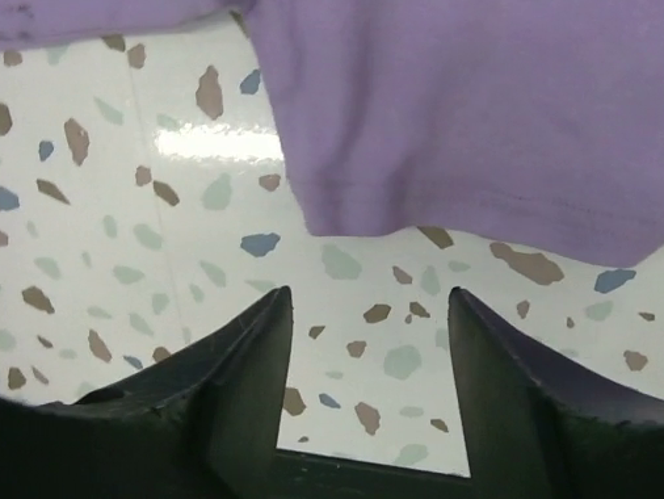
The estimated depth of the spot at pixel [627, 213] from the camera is 7.2 inches.
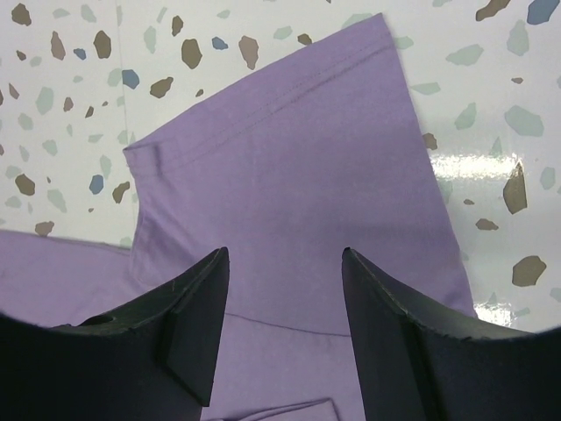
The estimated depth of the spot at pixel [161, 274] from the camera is 9.8 inches.
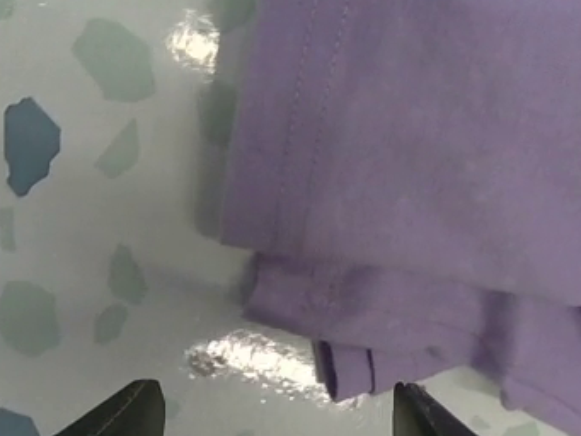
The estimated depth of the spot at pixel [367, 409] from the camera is 7.7 inches.
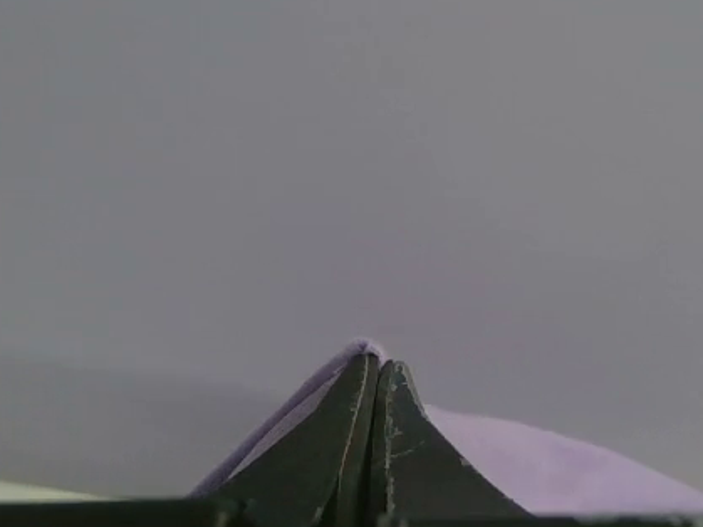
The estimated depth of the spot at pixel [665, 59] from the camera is 12.1 inches.
